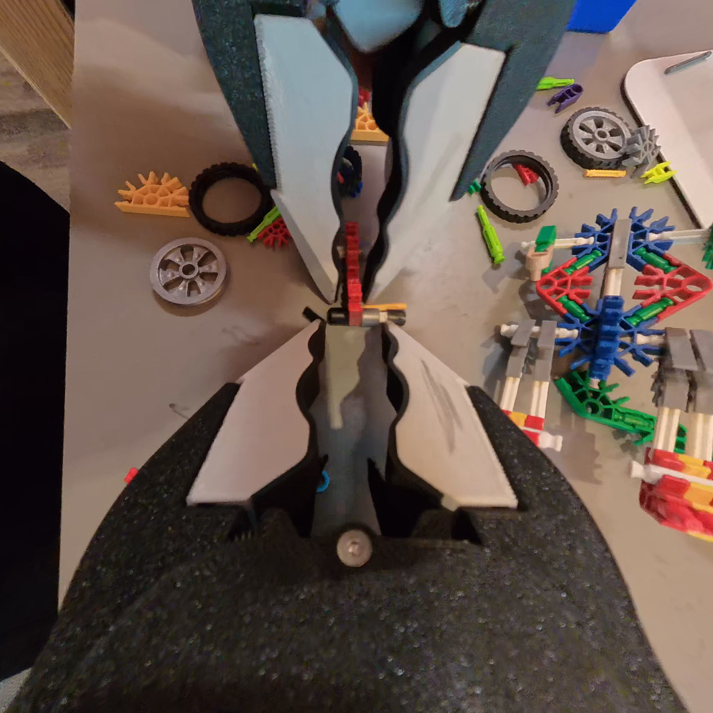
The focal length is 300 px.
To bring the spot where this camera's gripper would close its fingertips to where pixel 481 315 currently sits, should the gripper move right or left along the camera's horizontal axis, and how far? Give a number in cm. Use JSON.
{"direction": "right", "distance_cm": 7.0}

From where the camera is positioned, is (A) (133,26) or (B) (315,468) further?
(A) (133,26)

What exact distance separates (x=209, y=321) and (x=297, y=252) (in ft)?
0.202

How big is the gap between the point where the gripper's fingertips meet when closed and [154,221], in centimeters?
13.1

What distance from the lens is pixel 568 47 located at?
0.219 meters

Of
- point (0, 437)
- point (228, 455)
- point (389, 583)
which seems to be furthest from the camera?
point (0, 437)

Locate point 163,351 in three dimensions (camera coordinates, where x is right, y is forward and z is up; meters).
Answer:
(-0.099, 0.153, 0.002)

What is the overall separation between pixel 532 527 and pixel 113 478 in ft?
0.552

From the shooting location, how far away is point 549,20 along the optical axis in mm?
78

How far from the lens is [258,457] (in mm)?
71

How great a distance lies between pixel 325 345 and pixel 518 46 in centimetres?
12.6

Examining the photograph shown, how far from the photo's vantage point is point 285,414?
8.3 centimetres

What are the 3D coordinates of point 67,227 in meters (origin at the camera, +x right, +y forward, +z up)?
(-0.171, 0.177, 0.077)

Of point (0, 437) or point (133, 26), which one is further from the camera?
point (133, 26)

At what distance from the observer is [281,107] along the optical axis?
0.281ft

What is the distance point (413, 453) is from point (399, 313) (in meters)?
0.098

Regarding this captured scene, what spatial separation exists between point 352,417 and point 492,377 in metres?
0.078

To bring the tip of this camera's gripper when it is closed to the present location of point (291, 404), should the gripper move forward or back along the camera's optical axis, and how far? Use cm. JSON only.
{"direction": "back", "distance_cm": 6.6}

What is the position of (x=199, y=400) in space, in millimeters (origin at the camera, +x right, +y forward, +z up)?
(-78, 149, -22)

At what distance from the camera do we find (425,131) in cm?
9.4

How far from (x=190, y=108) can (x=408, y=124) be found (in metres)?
0.176

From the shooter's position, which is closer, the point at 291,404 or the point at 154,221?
the point at 291,404

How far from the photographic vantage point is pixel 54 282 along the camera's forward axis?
0.160 meters

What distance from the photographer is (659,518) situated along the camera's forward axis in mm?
98

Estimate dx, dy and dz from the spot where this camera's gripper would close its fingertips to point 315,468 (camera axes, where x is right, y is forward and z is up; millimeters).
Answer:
(-11, -80, -42)

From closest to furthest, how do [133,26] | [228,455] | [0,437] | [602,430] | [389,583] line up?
[389,583] → [228,455] → [0,437] → [602,430] → [133,26]

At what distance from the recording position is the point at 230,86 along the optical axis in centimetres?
8.1
